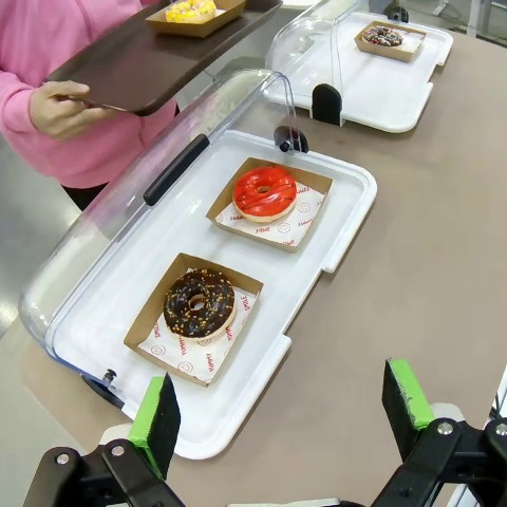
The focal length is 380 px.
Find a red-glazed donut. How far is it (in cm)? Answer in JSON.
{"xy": [265, 190], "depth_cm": 54.1}
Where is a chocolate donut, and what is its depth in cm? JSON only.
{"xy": [200, 300], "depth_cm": 46.1}
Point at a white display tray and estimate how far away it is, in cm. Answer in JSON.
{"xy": [87, 332], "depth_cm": 49.2}
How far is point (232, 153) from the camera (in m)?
0.622
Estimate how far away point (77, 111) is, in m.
0.438
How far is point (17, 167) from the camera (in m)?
2.281
